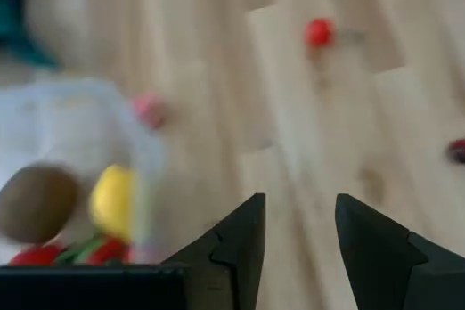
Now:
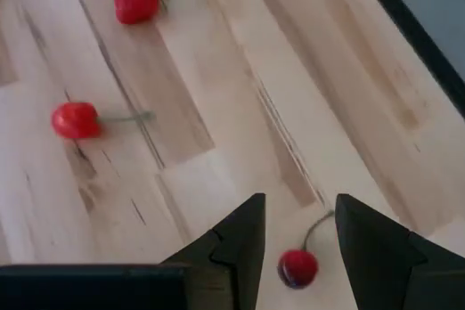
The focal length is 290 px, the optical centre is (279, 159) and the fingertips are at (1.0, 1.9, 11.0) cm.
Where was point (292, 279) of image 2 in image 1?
[456, 158]
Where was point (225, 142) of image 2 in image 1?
[415, 62]
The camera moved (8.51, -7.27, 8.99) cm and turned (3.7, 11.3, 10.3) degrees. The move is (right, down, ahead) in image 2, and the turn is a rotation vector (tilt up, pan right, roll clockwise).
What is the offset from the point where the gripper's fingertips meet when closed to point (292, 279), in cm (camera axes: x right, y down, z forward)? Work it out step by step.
Same point in image 1: (456, 158)
Lens distortion: small
Corrected for the turn = (456, 158) rotated by (-3.7, -11.3, -10.3) degrees = (384, 152)
Shift in y = 152 - 279 = -127 px
Pixels from centre = 152 - 159 = -7 px
Depth = (focal length · move down - pixels from centre · move ahead) / shift = (290 · (-7.27) - (-7) · 8.99) / (-127) = (-2108.3 - (-62.93)) / (-127) = -2045.37 / (-127) = 16.1 cm
Right of the camera = (x - centre x) · depth / focal length = (292 - 279) · 16.1 / 290 = 0.7 cm
Down from the camera = (y - centre y) · depth / focal length = (279 - 159) · 16.1 / 290 = 6.7 cm
Offset = (right, down, depth) - fingertips = (0.7, 6.7, 16.1) - (1.0, 1.9, 11.0) = (-0.3, 4.8, 5.1) cm
Is that point where the fingertips would close? no
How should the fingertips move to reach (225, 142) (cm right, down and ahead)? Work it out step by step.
Same point in image 1: (415, 62)
Lens distortion: small
Corrected for the turn = (415, 62) rotated by (-3.7, -11.3, -10.3) degrees = (333, 72)
Shift in x = 333 - 225 = 108 px
Pixels from centre = 333 - 279 = 54 px
Depth = (focal length · move right - pixels from centre · move ahead) / shift = (290 · 8.51 - 54 · 8.99) / 108 = (2467.9 - 485.46) / 108 = 1982.44 / 108 = 18.4 cm
Right of the camera = (x - centre x) · depth / focal length = (225 - 279) · 18.4 / 290 = -3.4 cm
Down from the camera = (y - centre y) · depth / focal length = (142 - 159) · 18.4 / 290 = -1.1 cm
Offset = (right, down, depth) - fingertips = (-3.4, -1.1, 18.4) - (1.0, 1.9, 11.0) = (-4.4, -3.0, 7.4) cm
Is that point where the fingertips would close? no
